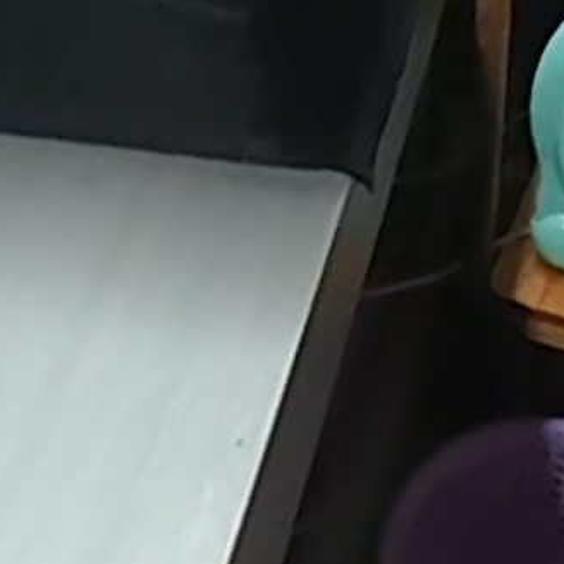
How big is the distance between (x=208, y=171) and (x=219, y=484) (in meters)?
0.16

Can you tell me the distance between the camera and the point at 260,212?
597 mm

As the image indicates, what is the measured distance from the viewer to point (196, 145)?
607mm

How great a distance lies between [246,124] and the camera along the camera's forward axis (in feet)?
1.94

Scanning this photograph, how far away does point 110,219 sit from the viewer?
594 mm

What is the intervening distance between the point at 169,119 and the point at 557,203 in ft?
1.37

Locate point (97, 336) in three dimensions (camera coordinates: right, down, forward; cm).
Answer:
(-7.7, 2.3, 55.7)

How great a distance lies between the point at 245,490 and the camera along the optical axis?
50.6cm

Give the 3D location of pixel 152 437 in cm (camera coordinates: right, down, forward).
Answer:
(-5.1, 6.1, 52.6)

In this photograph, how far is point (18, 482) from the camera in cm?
51.3

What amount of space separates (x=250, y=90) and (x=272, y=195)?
0.05 m

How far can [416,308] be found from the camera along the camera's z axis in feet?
4.00

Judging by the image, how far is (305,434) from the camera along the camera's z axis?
0.65 m

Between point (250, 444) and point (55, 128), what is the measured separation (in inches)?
7.42

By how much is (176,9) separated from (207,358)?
0.468 ft

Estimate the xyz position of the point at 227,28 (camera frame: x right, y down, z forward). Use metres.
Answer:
(-0.022, -0.104, 0.549)

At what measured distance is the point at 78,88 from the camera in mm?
588

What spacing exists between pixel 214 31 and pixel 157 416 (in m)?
0.16
